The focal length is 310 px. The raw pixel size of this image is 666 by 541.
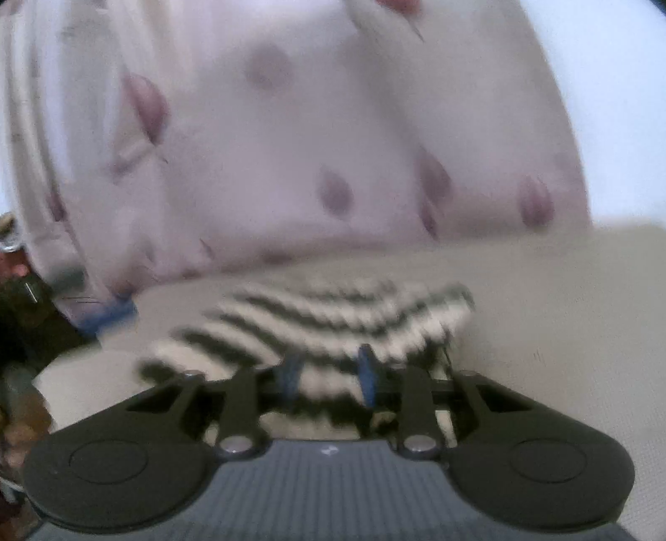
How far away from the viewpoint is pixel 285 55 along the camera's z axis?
39.2 centimetres

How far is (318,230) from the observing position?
1.685 ft

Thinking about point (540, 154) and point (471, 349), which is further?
point (540, 154)

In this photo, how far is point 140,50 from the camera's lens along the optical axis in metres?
0.36

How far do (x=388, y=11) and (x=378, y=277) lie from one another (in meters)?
0.34

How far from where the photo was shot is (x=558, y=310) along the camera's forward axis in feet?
0.73

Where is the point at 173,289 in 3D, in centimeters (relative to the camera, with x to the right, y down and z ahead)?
(-34.6, 4.1, 61.9)

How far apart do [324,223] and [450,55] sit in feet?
1.06

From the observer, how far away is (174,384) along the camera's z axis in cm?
7.7

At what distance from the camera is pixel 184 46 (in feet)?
1.24

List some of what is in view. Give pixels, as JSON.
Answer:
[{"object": "striped knit", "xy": [332, 325]}]

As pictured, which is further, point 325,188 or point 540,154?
point 325,188

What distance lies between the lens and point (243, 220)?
53.0 centimetres

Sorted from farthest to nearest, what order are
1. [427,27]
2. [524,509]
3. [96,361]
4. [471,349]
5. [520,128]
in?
1. [96,361]
2. [520,128]
3. [427,27]
4. [471,349]
5. [524,509]

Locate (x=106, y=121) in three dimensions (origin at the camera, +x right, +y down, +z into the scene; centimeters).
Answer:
(-53.7, -35.7, 53.7)

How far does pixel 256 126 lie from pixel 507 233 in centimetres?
41.0

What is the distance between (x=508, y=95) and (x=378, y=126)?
0.19 m

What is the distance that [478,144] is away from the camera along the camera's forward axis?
0.35 metres
